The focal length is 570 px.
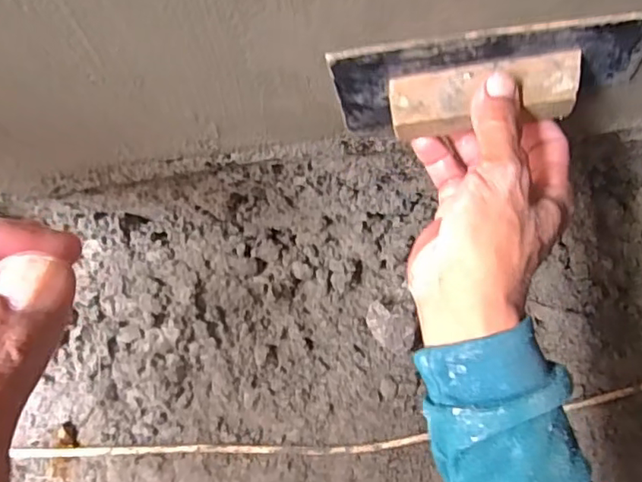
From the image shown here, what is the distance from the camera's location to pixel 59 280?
0.19 m

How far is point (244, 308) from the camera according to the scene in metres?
0.58

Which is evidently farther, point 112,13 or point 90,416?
point 90,416

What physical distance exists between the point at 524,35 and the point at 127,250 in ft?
1.40

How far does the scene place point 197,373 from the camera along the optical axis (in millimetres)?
578

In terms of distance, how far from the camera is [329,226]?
0.57m

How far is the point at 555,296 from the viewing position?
525 millimetres

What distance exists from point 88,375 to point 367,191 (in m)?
0.32

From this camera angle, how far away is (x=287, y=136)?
0.40m

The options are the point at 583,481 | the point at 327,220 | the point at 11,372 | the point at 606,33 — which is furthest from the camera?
the point at 327,220

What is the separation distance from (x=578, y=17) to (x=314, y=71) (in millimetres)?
144

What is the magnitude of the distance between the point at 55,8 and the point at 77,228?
1.084 feet

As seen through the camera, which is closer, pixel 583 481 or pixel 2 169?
pixel 583 481

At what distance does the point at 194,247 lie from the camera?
57.9cm

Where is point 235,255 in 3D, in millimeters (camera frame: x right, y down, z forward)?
(-80, 14, 573)

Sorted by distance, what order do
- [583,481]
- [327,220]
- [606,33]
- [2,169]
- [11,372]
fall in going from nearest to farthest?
[11,372] < [583,481] < [606,33] < [2,169] < [327,220]

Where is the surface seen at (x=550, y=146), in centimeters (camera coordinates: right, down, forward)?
(13.4, -5.5, 31.9)

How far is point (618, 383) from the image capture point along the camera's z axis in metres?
0.49

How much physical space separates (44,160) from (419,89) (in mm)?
256

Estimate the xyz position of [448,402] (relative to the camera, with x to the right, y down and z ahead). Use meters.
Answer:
(0.065, 0.082, 0.282)

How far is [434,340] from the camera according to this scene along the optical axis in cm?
29.1

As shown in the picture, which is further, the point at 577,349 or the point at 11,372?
the point at 577,349

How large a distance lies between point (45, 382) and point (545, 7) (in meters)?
0.54
